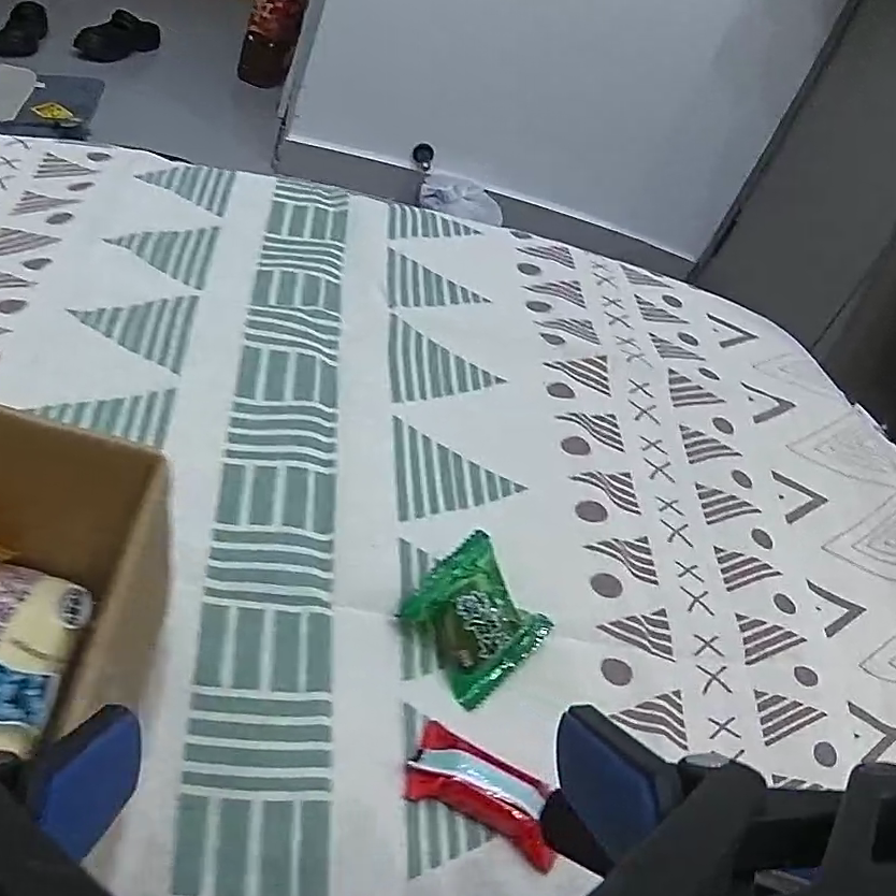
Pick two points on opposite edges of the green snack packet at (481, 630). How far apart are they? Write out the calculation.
Actual size ~ 5.6 cm
Edge pixels: (434, 565), (511, 671)
Size in the image = sqrt((511 - 434)**2 + (671 - 565)**2) = 131 px
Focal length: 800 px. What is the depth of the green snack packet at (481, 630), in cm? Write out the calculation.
Distance from the camera = focal length * actual size / size in the image = 800 * 5.6 / 131 = 34.2 cm
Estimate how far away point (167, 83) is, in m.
1.607
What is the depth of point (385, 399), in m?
0.427
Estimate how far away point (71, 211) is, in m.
0.473
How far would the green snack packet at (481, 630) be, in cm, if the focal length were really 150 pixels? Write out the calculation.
Distance from the camera = focal length * actual size / size in the image = 150 * 5.6 / 131 = 6.4 cm
